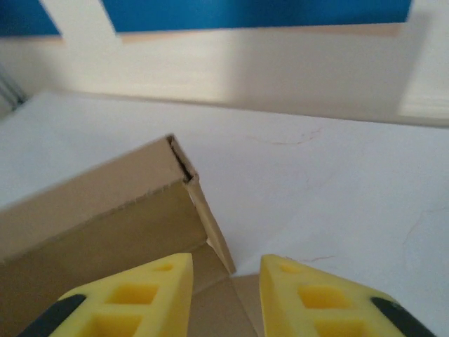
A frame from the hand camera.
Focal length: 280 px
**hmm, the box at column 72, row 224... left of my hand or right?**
left

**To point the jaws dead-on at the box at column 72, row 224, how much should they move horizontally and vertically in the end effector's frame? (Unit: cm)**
left by 9.8 cm, down by 3.8 cm

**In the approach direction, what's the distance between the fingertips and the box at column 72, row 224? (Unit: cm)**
7.0 cm

